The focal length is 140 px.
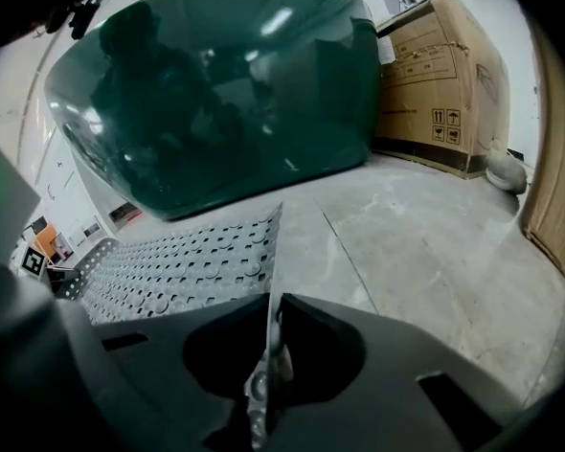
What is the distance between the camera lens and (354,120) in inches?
11.80

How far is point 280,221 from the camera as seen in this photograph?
239mm

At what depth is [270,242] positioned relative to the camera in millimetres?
194

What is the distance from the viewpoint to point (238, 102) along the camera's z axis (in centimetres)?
21.4

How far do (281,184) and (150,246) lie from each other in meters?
0.36

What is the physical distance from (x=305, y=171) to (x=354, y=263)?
0.28 meters

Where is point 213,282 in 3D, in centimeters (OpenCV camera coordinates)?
(-8.1, 6.6, 15.4)

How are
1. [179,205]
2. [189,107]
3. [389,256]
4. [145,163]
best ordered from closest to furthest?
[389,256]
[189,107]
[145,163]
[179,205]

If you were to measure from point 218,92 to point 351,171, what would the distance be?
391 mm

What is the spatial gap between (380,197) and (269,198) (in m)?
0.24

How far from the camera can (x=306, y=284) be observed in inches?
5.60

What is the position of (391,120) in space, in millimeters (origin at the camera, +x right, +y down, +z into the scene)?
(437, -414, 420)

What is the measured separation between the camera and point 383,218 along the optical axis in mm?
196

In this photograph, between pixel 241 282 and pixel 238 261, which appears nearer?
pixel 241 282

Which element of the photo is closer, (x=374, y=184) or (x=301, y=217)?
(x=301, y=217)

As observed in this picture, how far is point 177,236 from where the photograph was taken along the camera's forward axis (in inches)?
10.58

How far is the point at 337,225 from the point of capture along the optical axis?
204mm
